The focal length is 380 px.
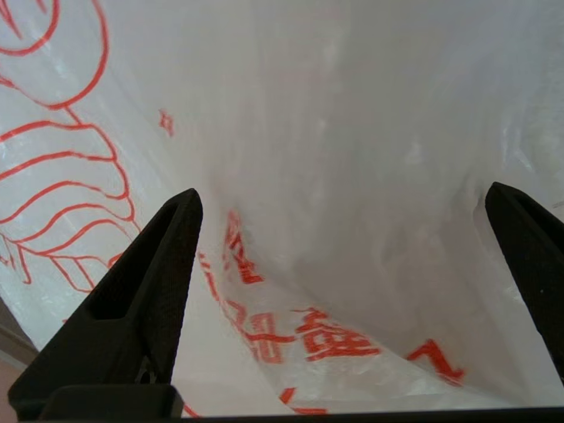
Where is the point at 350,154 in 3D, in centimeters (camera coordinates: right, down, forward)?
(3.2, -2.6, 17.4)

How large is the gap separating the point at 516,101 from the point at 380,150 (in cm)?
5.7

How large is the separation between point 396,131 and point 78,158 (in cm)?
17.6

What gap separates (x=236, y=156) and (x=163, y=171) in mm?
47

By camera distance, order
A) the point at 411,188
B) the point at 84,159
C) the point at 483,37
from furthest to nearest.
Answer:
the point at 84,159 > the point at 411,188 > the point at 483,37

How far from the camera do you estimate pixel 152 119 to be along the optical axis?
196 millimetres

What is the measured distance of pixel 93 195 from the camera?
24.1 cm

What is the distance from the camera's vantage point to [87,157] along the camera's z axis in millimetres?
223

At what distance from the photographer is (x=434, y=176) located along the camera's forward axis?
167 millimetres

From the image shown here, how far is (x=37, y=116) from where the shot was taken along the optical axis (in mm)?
213

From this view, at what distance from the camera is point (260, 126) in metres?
0.182

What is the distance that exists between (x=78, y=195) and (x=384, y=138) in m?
0.188

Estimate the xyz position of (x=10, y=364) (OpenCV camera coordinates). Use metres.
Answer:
(-0.244, 0.139, 0.361)

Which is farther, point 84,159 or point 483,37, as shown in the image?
point 84,159

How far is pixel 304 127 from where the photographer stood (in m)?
0.174

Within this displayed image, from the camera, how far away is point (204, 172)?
0.207 m

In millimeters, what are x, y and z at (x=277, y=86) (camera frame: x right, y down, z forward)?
(-2, -54, 167)

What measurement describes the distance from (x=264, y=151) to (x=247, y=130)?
0.043 ft

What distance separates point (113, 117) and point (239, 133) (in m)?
0.066

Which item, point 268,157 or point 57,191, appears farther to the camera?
point 57,191

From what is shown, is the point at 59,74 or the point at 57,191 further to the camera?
the point at 57,191

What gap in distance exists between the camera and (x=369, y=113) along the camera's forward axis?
0.532 feet

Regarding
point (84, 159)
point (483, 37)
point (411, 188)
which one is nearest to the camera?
point (483, 37)
